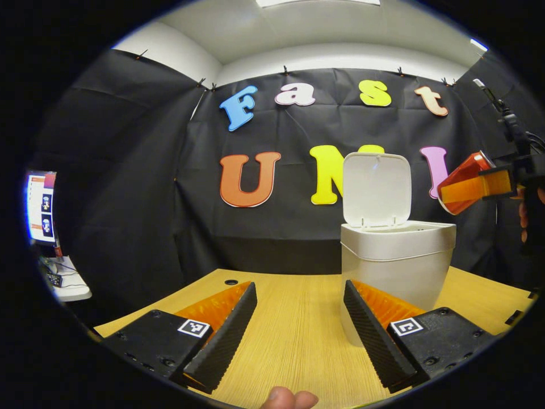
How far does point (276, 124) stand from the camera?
2.633ft

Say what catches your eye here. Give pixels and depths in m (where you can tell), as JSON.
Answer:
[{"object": "white desktop bin", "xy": [396, 255], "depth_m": 0.186}, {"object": "wooden table", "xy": [294, 335], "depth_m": 0.286}, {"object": "small white side table", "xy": [70, 287]}, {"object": "red pop can", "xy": [460, 170]}, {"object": "lit monitor", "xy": [41, 207]}]

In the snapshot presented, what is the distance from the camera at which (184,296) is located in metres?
0.45

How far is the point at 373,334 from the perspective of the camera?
61 mm

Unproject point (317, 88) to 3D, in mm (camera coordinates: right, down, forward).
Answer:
(208, -710, 770)

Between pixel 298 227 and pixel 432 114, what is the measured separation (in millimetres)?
972

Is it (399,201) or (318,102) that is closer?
(399,201)

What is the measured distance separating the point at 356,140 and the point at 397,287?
72.2 cm

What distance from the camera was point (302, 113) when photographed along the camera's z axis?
775 mm

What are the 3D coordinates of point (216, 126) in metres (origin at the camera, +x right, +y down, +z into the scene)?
(-0.317, -0.467, 0.867)

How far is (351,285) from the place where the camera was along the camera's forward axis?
0.13 metres

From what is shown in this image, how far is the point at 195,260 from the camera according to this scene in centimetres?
80.4

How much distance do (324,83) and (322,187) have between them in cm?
68.7

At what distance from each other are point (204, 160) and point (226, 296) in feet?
2.83

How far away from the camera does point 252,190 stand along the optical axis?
31.40 inches

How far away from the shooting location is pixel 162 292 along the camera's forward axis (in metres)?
0.64

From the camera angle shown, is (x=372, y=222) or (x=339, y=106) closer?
(x=372, y=222)

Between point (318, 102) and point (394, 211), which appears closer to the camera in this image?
point (394, 211)
